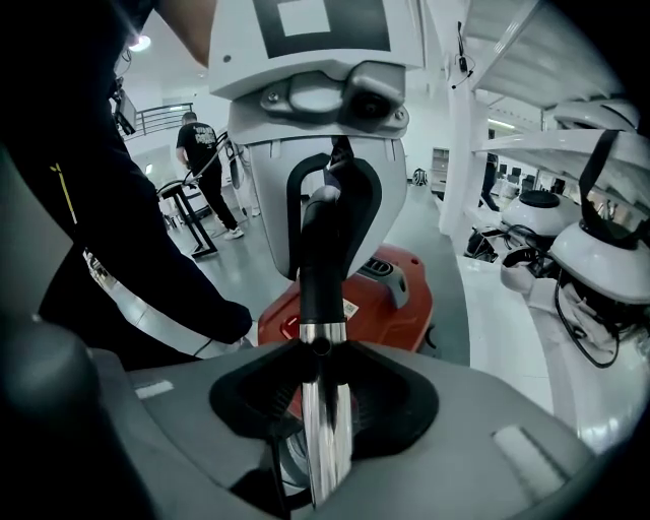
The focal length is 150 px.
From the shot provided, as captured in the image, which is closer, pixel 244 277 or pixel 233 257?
pixel 244 277

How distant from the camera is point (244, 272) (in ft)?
3.64

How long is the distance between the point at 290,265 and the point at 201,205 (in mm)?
4130

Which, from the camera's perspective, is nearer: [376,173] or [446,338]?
[376,173]

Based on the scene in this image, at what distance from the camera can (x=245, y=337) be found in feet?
1.97

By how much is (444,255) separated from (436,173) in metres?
3.87

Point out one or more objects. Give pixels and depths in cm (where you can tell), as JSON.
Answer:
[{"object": "person", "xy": [198, 141]}, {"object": "chrome wand", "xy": [326, 428]}, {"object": "black tube", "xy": [323, 258], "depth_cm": 11.3}]

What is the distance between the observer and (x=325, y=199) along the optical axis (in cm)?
13.0

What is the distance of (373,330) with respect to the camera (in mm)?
152

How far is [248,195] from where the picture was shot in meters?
2.52

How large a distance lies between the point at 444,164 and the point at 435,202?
2.42 metres

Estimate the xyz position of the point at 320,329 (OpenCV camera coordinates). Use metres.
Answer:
(-0.003, 0.043, 0.098)

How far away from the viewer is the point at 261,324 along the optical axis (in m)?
0.19

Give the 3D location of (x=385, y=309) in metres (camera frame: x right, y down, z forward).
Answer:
(0.069, 0.050, 0.165)

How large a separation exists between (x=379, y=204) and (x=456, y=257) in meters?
1.14

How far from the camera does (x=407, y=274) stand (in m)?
0.20

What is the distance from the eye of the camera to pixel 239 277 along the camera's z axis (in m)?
1.07

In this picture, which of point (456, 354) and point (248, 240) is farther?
point (248, 240)
